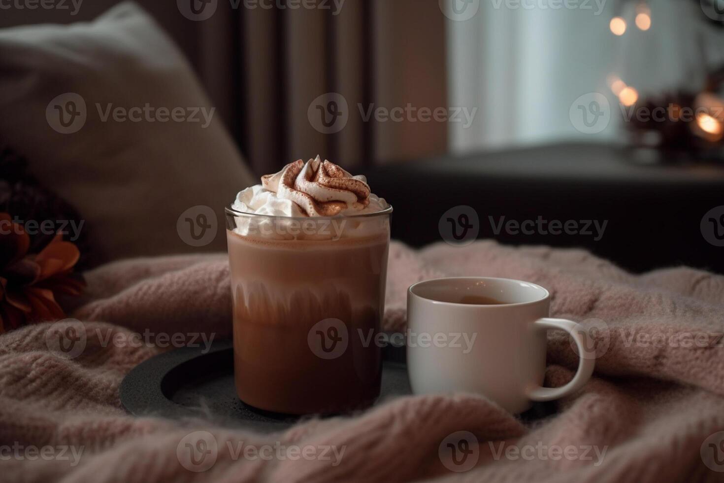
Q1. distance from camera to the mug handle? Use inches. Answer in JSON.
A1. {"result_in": 23.0}

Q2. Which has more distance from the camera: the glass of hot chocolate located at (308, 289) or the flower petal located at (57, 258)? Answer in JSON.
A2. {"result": "flower petal"}

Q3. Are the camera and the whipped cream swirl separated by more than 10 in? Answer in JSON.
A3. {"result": true}

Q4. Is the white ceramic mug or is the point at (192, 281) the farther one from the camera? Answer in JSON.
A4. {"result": "point at (192, 281)"}

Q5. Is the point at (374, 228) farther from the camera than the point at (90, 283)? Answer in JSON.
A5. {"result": false}

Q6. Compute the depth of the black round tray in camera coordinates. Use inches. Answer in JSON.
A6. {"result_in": 25.9}

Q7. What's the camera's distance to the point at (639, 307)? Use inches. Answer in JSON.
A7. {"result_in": 26.4}

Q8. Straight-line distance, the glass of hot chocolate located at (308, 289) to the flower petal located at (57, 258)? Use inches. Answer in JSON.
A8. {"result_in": 8.4}

